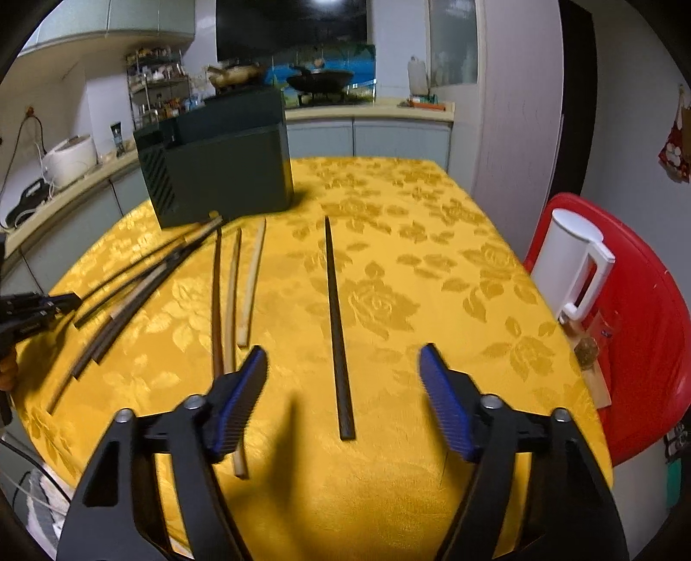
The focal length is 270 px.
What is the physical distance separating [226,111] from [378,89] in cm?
133.1

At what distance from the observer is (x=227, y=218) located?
1.099ft

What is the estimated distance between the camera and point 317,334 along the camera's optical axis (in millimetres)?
181

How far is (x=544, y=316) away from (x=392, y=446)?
169mm

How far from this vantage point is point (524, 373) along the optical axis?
0.143 metres

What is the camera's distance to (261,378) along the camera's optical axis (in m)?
0.104

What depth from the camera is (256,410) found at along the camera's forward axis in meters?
0.137

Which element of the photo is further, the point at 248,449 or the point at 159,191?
the point at 159,191

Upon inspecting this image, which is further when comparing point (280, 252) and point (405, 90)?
point (405, 90)

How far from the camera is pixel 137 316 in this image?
195mm

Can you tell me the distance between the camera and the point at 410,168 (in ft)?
1.580

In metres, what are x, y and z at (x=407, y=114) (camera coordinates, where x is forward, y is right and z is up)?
(0.840, 0.245, 0.640)

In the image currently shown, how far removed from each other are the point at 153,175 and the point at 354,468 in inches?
15.72

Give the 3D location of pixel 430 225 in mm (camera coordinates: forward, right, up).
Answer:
(298, 103, 69)

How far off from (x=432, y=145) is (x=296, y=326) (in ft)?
3.293

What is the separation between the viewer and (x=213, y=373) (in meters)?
0.155

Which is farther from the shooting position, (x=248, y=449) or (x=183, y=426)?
(x=248, y=449)

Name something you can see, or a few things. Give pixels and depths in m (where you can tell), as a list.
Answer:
- holder [225,172]: 0.291 m
- red chair [648,324]
- lone black chopstick [334,311]: 0.197 m
- white kettle [569,268]: 0.387 m
